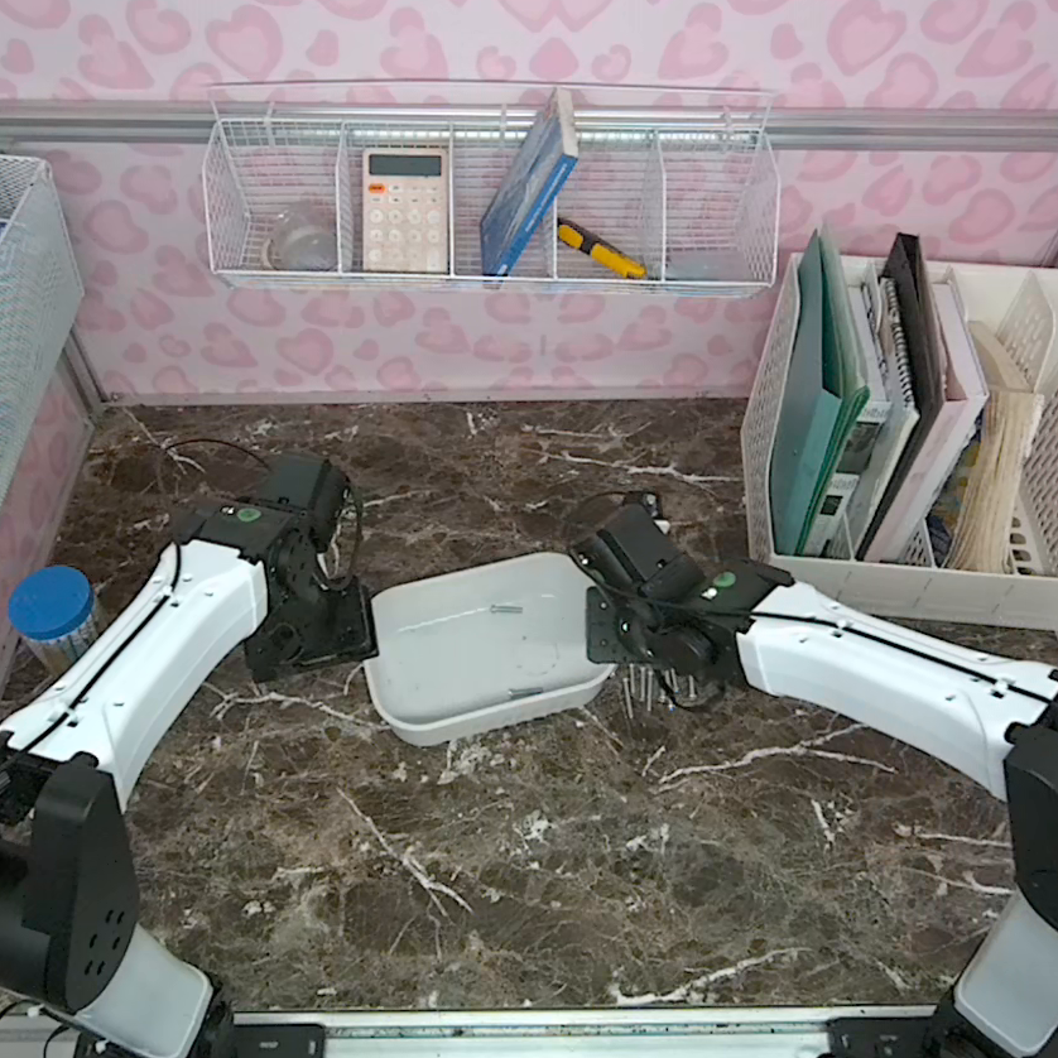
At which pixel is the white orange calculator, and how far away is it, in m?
(404, 195), 0.966 m
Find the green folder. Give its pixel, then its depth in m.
(823, 398), 0.805 m
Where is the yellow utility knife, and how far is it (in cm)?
(582, 240), 99.9 cm
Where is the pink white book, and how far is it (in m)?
(960, 402), 0.804 m
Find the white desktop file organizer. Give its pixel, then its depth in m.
(922, 431), 0.829 m
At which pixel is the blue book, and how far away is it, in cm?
(547, 162), 88.4 cm
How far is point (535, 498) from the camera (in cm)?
112.7
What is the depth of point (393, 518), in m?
1.12
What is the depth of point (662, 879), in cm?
84.9
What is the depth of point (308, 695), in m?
0.97
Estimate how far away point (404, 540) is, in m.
1.10
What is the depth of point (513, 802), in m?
0.89
